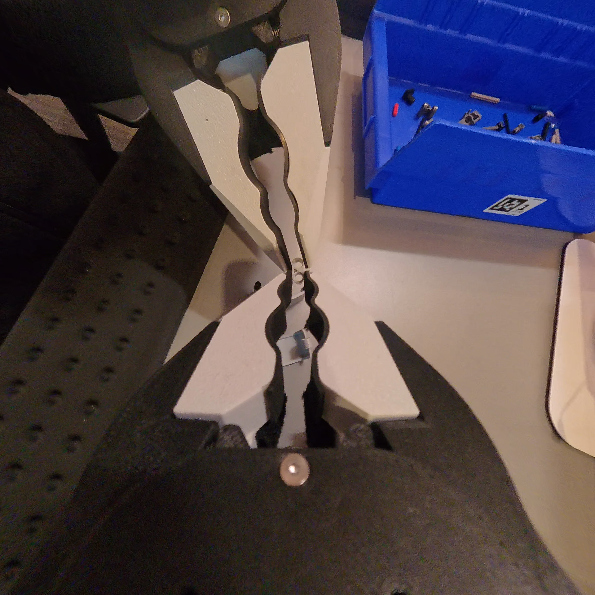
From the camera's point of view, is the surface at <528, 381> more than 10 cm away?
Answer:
Yep
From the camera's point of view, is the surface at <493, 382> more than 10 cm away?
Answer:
Yep
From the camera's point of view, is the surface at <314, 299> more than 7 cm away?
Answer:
Yep
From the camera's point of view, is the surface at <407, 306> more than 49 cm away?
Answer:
Nope
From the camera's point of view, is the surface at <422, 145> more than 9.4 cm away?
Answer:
Yep
